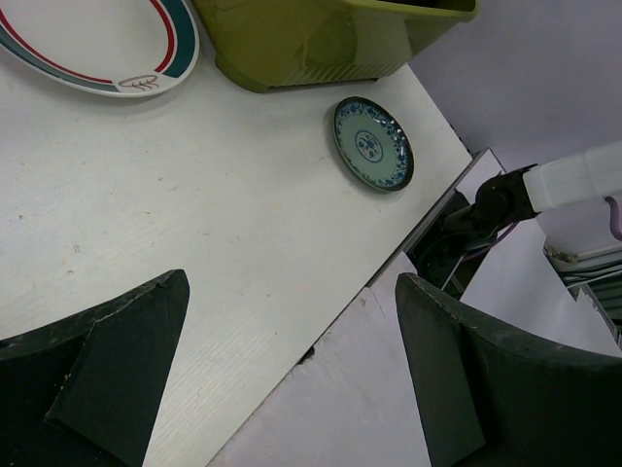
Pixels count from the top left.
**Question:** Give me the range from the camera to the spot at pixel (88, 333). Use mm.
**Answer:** 85 mm

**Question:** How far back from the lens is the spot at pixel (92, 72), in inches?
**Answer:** 14 in

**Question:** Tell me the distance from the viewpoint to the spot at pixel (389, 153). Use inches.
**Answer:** 23 in

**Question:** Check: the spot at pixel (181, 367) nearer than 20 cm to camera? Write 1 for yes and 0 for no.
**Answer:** 0

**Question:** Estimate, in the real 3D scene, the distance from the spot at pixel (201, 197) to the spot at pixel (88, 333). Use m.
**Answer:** 0.31 m

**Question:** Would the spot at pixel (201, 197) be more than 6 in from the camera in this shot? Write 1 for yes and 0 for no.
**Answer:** 1

